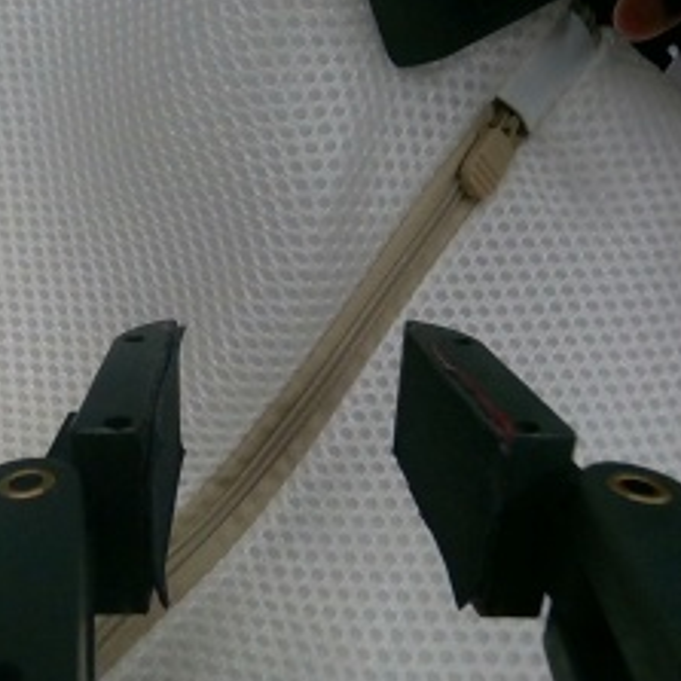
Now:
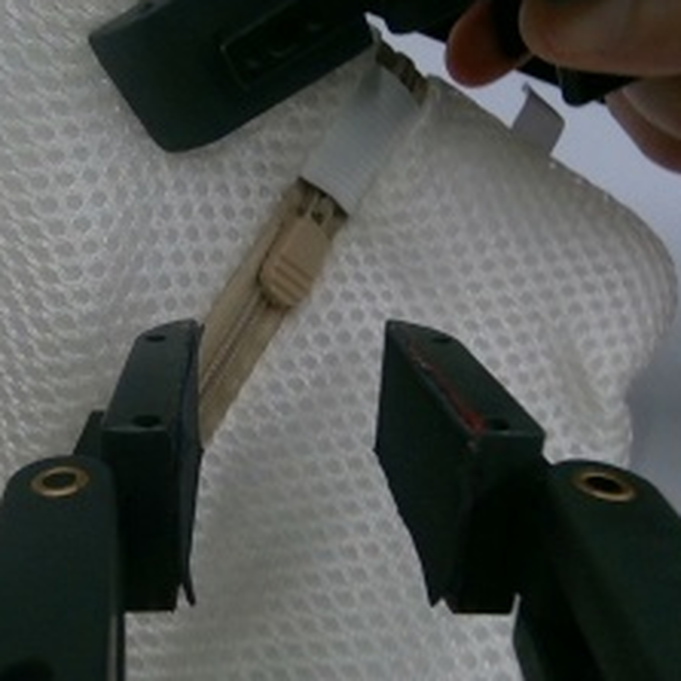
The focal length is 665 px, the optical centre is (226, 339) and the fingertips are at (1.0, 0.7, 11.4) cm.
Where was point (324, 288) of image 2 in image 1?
[508, 187]
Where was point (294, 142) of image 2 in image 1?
[499, 65]
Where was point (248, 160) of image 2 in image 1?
[462, 77]
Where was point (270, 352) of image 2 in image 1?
[461, 234]
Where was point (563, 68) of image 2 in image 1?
out of view
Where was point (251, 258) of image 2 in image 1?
[455, 155]
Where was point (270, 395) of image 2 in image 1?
[460, 267]
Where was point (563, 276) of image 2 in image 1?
out of view
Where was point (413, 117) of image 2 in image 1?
[590, 56]
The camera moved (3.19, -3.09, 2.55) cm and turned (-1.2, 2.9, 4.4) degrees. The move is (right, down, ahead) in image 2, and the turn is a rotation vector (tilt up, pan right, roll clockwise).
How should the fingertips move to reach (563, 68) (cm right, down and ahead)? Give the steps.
In image 1: out of view, so can't triangulate
Depth by eye ≈ 12.8 cm
Right of the camera = (x - centre x) · depth / focal length = (563 - 226) · 12.8 / 665 = 6.5 cm
Down from the camera = (y - centre y) · depth / focal length = (68 - 339) · 12.8 / 665 = -5.2 cm
From the fingertips = (right, down, depth) - fingertips = (6.5, -5.2, 12.8) - (1.0, 0.7, 11.4) = (5.5, -5.9, 1.4) cm
Would closing now pinch that exact spot? no
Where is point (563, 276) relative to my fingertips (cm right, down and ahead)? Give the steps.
In image 1: out of view, so can't triangulate
Depth by eye ≈ 13.9 cm
Right of the camera = (x - centre x) · depth / focal length = (563 - 226) · 13.9 / 665 = 7.0 cm
Down from the camera = (y - centre y) · depth / focal length = (276 - 339) · 13.9 / 665 = -1.3 cm
From the fingertips = (right, down, depth) - fingertips = (7.0, -1.3, 13.9) - (1.0, 0.7, 11.4) = (6.0, -2.0, 2.5) cm
Would closing now pinch that exact spot? no
